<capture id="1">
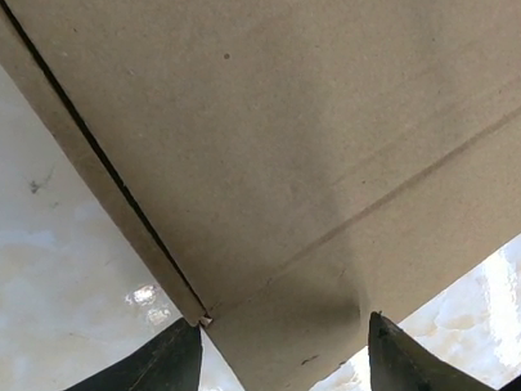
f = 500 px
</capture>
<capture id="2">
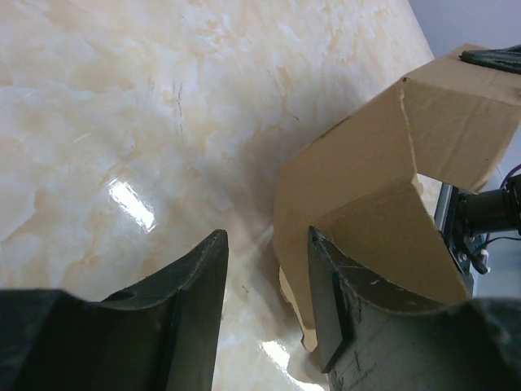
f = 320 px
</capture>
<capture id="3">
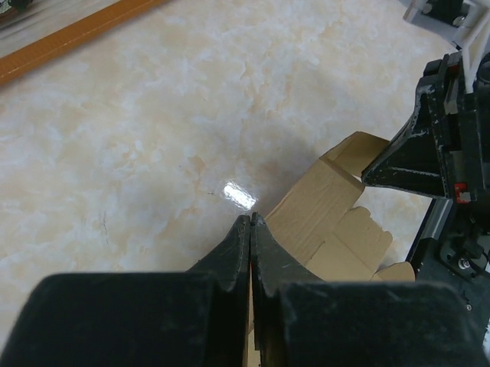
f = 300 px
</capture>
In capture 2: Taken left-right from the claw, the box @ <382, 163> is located 0.047 m to the right.
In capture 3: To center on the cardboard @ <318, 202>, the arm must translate right.
